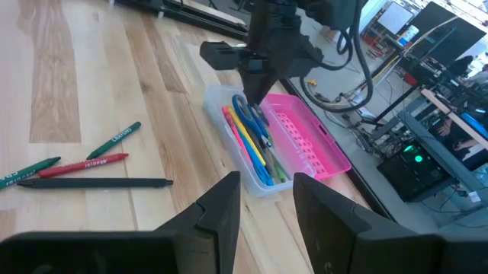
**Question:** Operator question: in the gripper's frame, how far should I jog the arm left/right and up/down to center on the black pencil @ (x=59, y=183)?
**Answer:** Left 19.2 centimetres, then down 7.0 centimetres

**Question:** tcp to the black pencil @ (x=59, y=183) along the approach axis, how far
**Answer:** 11.4 centimetres

